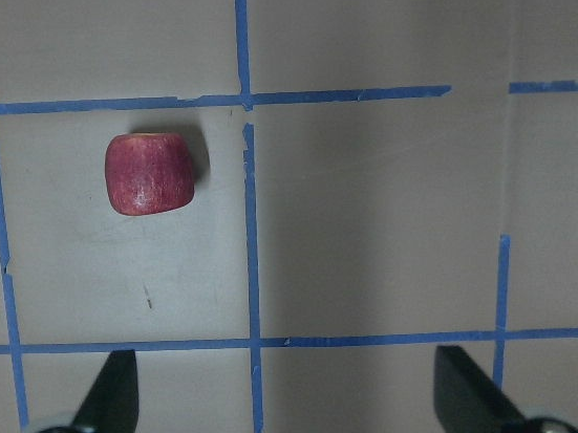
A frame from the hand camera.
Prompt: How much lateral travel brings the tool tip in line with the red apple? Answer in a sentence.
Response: To line the gripper up with the red apple, it needs to move 9.0 centimeters left.

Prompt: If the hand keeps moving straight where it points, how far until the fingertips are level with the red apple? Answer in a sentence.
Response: Projected onto the approach axis, the distance from the fingertips to the red apple comes to 22.9 centimeters.

